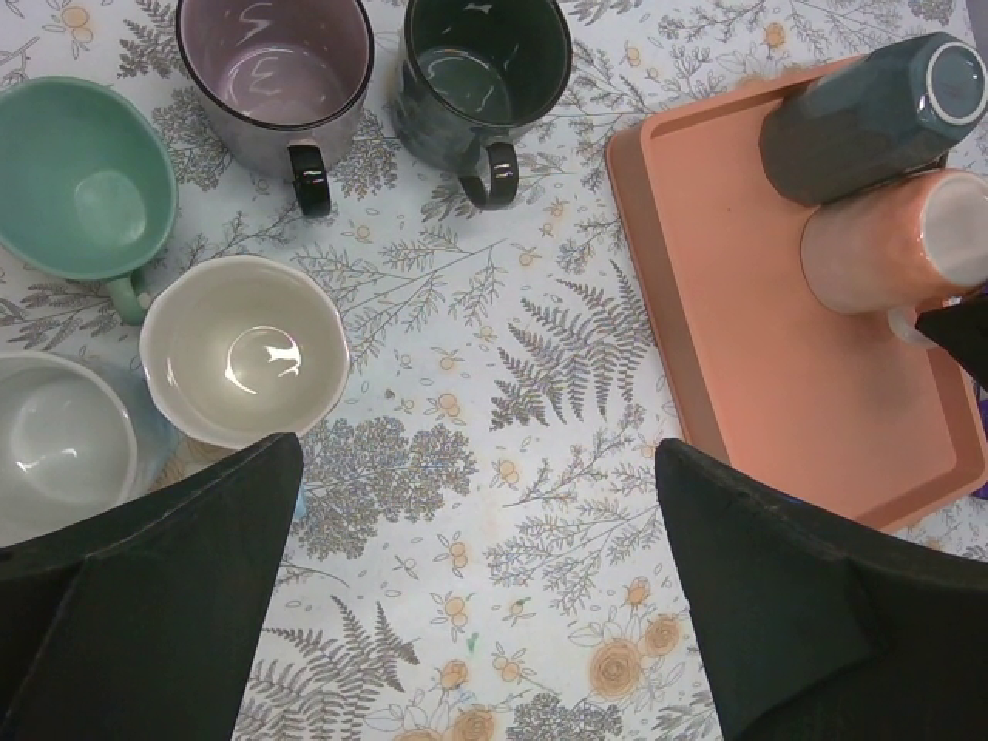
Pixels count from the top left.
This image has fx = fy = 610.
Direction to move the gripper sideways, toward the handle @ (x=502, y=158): right.
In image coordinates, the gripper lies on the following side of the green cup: right.
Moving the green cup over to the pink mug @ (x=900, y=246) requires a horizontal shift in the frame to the right.
